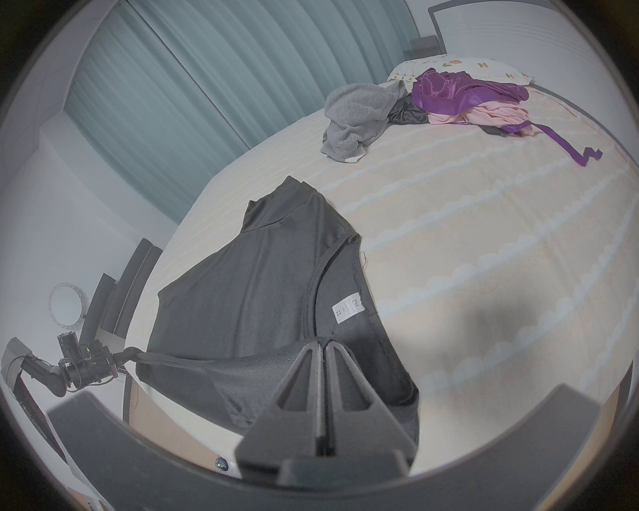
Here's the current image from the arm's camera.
[request] Determine whether the surface at (179,336) or the surface at (464,215) is closer to the camera.
[reply] the surface at (464,215)
[request] Give the 3D distance separating the surface at (407,119) and the surface at (424,275).
[reply] 39.6 cm
[request] What's the depth to the surface at (173,161)?
[reply] 132.6 cm
